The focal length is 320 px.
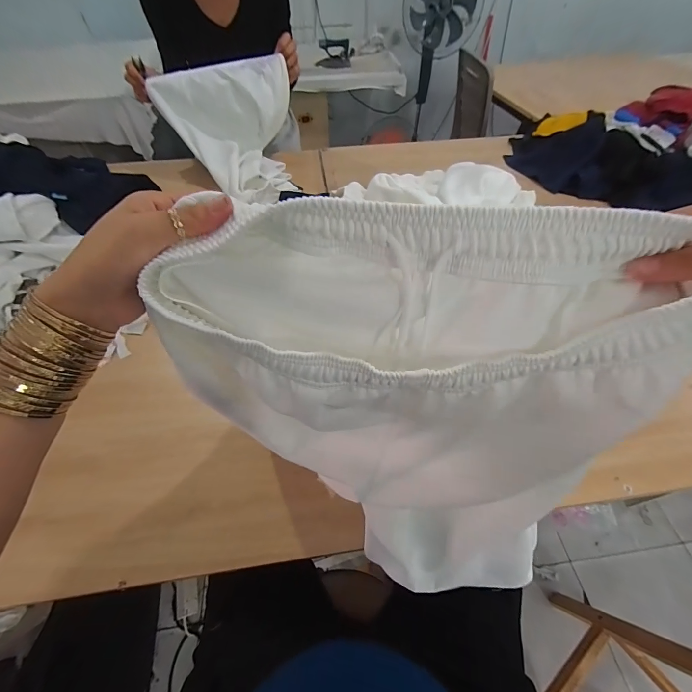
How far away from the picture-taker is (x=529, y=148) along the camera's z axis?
1.062 metres

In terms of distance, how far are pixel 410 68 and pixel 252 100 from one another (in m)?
1.530

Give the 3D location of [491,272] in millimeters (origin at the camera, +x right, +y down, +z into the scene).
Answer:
(95, -48, 208)

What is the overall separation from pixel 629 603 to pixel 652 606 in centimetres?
5.6

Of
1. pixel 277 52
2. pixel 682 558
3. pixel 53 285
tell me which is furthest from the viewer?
pixel 682 558

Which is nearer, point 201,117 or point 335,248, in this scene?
point 335,248

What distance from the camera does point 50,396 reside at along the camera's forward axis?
212mm

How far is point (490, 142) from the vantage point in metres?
1.148

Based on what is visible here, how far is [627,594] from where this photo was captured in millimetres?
960

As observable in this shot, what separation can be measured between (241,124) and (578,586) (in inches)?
67.72

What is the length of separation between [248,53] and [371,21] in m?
1.477

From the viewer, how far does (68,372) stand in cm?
20.7

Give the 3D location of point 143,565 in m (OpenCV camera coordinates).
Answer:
(-0.270, 0.293, 0.425)

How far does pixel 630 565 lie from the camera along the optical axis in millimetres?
996

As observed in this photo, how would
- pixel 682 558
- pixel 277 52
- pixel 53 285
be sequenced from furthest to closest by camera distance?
pixel 682 558
pixel 277 52
pixel 53 285

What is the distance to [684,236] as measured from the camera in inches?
7.15

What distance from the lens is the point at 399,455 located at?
0.356m

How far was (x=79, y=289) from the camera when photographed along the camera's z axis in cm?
19.9

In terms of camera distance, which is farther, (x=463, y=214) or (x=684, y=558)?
(x=684, y=558)

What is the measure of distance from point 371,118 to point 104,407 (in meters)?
2.480

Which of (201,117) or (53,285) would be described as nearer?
(53,285)

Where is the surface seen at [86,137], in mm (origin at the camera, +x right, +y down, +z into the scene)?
(-1152, -925, 1415)

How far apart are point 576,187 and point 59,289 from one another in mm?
1166
